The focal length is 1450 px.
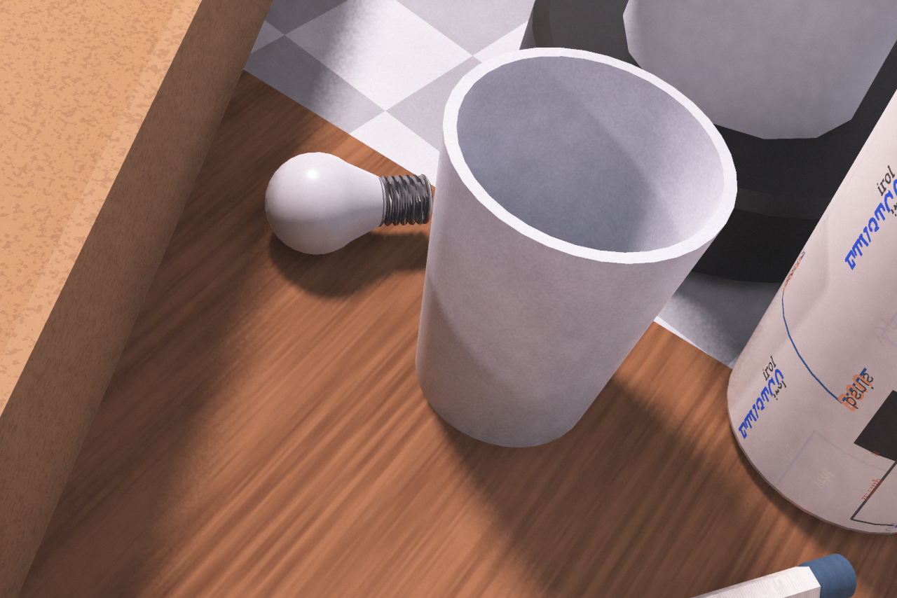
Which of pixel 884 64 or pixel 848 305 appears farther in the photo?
pixel 884 64

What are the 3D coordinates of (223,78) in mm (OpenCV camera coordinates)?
(-62, -60, 398)

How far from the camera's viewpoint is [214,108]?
39.6 cm

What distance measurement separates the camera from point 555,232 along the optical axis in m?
0.371

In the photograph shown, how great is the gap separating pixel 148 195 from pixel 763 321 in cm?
15.6

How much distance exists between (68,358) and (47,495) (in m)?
0.036

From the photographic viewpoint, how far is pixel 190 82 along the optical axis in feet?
1.141

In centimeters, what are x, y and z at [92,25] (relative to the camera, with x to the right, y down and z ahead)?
(-10.5, -8.0, 42.7)

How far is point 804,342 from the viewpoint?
13.46 inches

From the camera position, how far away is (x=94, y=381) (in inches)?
13.02

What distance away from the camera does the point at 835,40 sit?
383 mm

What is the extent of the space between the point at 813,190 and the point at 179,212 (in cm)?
17.2

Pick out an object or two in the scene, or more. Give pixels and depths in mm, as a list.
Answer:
- bulb (339, 202): 373 mm

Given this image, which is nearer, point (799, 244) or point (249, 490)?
point (249, 490)

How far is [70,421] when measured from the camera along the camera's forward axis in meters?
0.315

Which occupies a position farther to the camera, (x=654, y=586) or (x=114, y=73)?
(x=114, y=73)

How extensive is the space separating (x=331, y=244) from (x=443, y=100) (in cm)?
8.5

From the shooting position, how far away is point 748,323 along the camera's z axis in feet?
1.342
